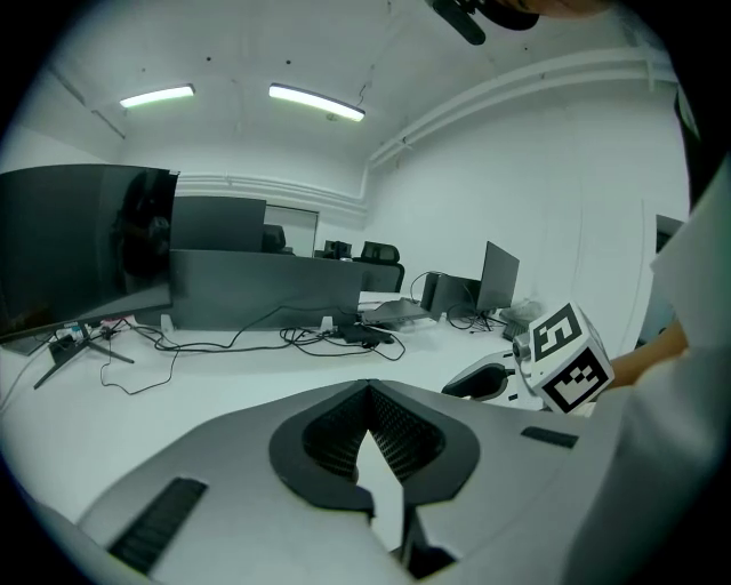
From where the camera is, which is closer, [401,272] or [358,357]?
[358,357]

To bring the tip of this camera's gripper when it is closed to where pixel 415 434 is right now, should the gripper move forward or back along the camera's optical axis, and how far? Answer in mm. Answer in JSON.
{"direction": "back", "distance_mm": 46}

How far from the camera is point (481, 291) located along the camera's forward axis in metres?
0.789

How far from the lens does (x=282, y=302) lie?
0.527 metres

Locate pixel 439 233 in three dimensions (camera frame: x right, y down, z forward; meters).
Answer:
(0.950, -0.741, 2.009)

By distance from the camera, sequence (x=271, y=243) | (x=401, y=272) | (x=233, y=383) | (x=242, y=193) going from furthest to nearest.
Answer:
(x=242, y=193) > (x=401, y=272) > (x=271, y=243) > (x=233, y=383)

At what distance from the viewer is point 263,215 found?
0.614m

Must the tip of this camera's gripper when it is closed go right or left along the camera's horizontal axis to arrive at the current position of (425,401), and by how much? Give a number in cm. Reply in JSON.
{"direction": "right", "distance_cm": 2.4}

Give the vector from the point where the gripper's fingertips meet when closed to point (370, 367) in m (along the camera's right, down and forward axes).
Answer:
(0.010, 0.152, 0.337)

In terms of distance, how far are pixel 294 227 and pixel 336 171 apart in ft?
4.634

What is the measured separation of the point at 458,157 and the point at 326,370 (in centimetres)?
260.9

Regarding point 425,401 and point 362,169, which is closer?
point 425,401

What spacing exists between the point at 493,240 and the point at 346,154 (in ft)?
10.169

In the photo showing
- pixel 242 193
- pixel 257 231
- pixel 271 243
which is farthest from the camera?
pixel 242 193

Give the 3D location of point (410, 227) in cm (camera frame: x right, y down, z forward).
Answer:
(70.5, -97.4, 246.0)

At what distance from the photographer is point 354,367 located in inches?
17.23

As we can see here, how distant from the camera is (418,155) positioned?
226.7 cm

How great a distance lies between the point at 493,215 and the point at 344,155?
2.939 metres

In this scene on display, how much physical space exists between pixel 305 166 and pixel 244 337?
3.376 m

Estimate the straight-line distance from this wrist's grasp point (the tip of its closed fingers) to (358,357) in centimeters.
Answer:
40.0

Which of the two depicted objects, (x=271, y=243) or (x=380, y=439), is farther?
(x=271, y=243)

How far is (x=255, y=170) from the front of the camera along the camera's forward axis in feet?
7.709

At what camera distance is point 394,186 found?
2.806 m

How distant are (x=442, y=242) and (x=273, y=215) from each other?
10.410ft

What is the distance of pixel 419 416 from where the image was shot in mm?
64

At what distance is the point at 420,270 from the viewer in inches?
89.81

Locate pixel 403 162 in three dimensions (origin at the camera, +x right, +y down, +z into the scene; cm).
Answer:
(70.2, -228.4, 257.3)
